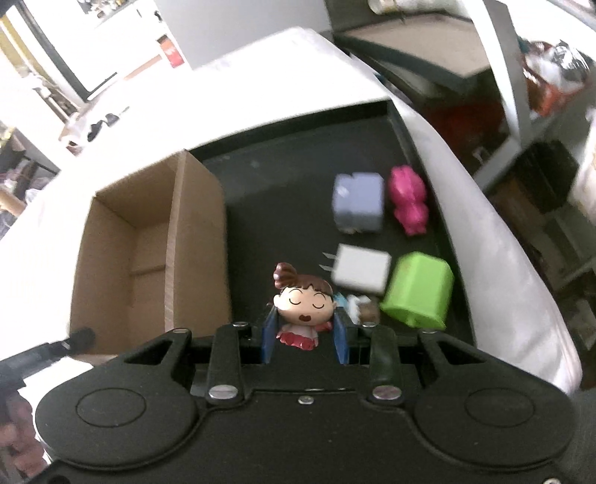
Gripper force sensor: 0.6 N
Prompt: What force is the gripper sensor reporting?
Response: 0.6 N

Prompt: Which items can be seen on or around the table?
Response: Cardboard box, black tray, girl figurine, pink toy, purple block, white plug, green object

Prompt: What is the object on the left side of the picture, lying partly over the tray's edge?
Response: It is an open, empty brown cardboard box.

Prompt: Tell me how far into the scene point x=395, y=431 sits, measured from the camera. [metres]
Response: approximately 0.04 metres

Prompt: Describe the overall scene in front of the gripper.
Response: A gripper is positioned at a toy figurine over a black tray holding several small, colourful objects. An open cardboard box sits to the left on a white-covered table. Shelves and assorted clutter are visible in the background.

